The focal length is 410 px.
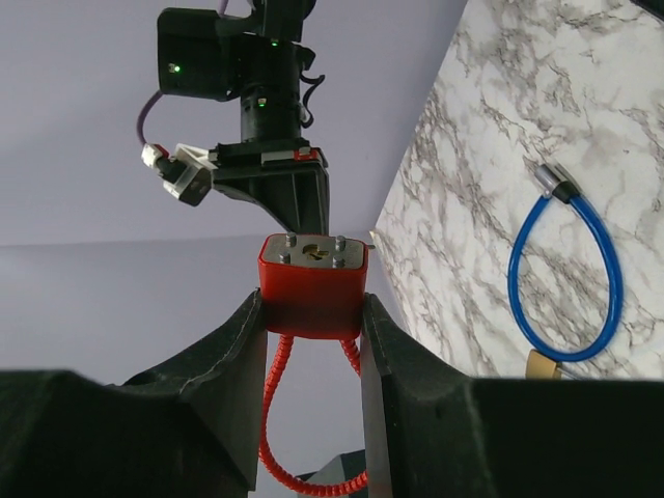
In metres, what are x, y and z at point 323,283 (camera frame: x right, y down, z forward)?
(-0.003, 0.009, 0.122)

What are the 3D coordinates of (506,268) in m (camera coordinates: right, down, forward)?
(0.269, 0.022, 0.633)

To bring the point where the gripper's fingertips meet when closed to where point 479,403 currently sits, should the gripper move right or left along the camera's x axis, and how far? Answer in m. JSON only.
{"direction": "right", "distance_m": 0.020}

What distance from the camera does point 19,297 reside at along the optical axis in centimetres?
84.5

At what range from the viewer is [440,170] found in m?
0.798

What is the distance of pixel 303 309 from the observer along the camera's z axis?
128mm

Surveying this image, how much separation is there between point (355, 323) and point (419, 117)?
825 mm

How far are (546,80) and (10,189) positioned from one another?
0.980m

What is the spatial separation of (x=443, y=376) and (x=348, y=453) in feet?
1.466

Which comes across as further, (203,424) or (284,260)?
(284,260)

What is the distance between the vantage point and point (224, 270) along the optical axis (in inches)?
38.59

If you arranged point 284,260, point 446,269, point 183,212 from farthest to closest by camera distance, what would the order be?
point 183,212
point 446,269
point 284,260

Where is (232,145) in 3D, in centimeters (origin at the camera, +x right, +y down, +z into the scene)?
(-8.8, -9.3, 35.0)

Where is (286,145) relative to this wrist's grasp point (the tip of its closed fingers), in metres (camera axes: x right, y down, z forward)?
(-0.034, -0.111, 0.196)

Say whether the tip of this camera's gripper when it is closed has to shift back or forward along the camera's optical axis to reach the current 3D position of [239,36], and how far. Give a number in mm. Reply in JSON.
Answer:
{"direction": "forward", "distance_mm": 199}

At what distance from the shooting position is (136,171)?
2.758ft

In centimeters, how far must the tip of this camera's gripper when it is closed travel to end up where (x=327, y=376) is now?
74.1

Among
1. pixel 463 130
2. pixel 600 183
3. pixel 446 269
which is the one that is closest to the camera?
pixel 600 183

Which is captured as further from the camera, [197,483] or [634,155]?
[634,155]

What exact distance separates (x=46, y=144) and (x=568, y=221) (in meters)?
0.890

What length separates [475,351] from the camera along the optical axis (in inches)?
28.20

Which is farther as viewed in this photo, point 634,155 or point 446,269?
point 446,269

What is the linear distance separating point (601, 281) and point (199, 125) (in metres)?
0.725

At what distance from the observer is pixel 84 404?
4.0cm

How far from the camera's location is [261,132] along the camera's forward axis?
14.22 inches

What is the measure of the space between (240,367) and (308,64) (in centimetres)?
37.6

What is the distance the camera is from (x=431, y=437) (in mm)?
47
